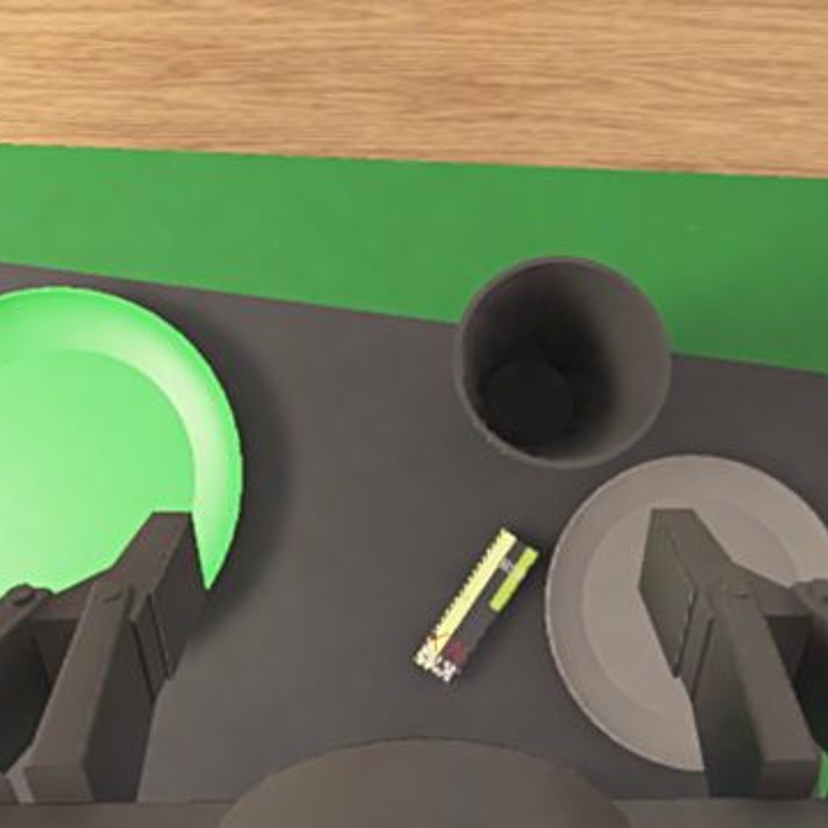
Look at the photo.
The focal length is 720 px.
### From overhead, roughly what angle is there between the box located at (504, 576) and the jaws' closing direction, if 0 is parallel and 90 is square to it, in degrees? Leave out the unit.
55

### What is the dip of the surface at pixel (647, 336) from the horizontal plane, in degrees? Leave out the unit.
83

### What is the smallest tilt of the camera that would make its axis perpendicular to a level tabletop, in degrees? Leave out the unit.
8

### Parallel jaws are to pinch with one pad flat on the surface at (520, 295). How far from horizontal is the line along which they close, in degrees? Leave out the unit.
7

